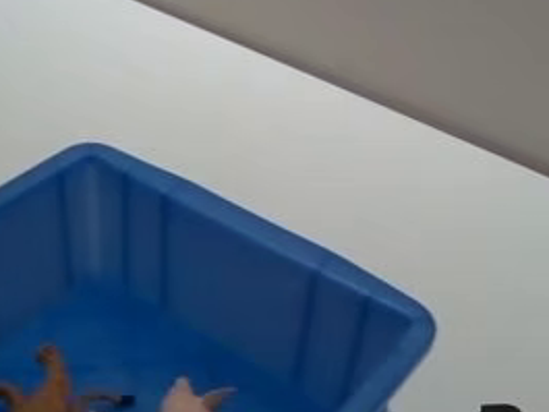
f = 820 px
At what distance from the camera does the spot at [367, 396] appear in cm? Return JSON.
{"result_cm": 26.7}
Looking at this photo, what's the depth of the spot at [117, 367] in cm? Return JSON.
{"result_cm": 35.2}
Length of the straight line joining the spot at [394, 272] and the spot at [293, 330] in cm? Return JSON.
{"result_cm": 10.8}
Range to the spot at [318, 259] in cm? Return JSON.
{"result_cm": 31.7}
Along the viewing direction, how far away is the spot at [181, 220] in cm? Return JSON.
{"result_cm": 34.4}
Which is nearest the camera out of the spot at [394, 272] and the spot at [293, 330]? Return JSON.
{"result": "spot at [293, 330]"}
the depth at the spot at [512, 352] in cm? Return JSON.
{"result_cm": 38.7}
